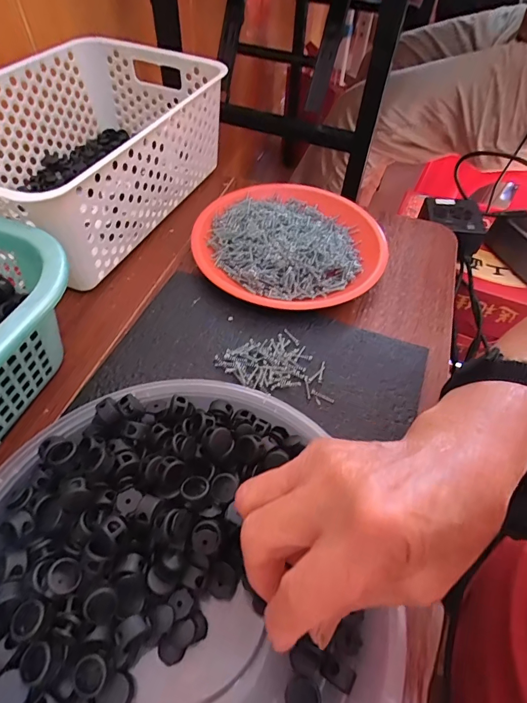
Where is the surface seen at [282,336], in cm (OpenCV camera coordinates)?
(1.7, -1.4, 35.3)

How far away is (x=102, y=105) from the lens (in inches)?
20.57

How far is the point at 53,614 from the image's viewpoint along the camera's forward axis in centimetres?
20.0

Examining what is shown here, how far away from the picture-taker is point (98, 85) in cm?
50.6

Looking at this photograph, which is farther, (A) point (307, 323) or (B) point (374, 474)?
(A) point (307, 323)

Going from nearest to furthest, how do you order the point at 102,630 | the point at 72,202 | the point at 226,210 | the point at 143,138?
the point at 102,630, the point at 72,202, the point at 143,138, the point at 226,210

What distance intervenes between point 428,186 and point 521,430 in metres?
0.91

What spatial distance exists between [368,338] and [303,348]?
0.207 feet

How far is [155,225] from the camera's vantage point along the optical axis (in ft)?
1.43

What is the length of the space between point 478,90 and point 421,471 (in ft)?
2.52

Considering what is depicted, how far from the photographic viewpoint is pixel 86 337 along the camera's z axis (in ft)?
1.17

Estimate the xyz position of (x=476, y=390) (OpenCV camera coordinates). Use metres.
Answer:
(0.116, 0.021, 0.218)

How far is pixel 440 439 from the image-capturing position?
18.9 cm

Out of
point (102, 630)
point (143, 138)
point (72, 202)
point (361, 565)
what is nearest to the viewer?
point (361, 565)

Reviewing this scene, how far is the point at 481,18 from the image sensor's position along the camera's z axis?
71.6 centimetres

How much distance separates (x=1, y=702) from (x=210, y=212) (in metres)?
0.40

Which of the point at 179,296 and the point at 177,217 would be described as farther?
the point at 177,217

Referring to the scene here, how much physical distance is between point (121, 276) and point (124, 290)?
19 mm

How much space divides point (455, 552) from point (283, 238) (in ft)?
1.03

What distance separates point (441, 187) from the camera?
3.124 feet

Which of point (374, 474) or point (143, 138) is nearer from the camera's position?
point (374, 474)

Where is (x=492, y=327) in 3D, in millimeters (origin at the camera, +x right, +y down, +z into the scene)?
(319, -33, 558)

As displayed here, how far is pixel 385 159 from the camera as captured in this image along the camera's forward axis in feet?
2.76
